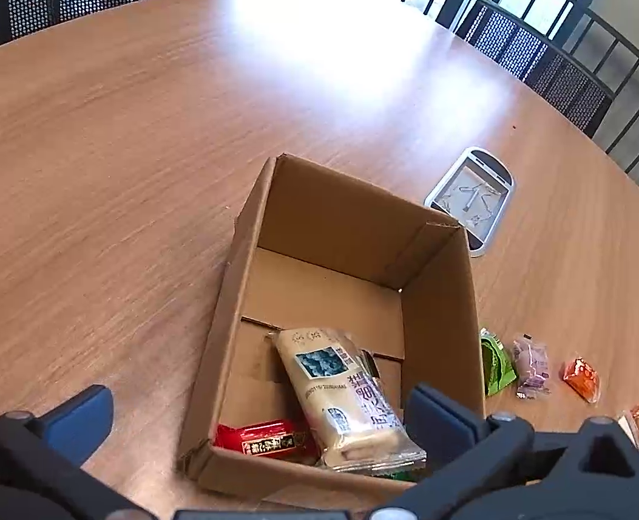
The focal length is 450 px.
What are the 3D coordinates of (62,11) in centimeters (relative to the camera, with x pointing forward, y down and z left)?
(61.5, -45.0, 43.4)

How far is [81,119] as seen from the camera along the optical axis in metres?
0.411

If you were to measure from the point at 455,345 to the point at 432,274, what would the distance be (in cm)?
7.5

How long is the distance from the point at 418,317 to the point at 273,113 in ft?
0.978

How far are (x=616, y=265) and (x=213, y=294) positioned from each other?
0.641 metres

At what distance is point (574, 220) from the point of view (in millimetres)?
646

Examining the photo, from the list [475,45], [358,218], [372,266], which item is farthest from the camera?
[475,45]

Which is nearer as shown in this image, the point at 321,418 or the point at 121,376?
the point at 321,418

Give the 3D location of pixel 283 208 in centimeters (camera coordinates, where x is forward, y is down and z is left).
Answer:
(34.4, -3.9, 2.7)

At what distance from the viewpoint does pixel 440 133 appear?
0.632 meters

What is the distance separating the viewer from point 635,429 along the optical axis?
40.8 cm

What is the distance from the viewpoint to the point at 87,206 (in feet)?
1.150

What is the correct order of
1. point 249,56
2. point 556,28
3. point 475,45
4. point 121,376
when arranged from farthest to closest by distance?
point 556,28
point 475,45
point 249,56
point 121,376

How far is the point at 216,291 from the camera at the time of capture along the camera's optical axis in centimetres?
34.9

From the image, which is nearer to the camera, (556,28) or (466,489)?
(466,489)

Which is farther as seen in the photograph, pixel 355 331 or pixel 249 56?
pixel 249 56

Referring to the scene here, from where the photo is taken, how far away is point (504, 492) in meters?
0.064

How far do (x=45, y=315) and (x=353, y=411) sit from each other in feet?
0.738

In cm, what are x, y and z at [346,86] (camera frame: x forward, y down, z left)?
(61.8, -24.8, -4.3)

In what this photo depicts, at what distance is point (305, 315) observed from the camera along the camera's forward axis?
0.356m

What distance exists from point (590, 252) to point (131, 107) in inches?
26.12

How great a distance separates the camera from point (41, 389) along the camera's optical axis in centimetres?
25.2

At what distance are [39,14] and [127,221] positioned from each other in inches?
21.59
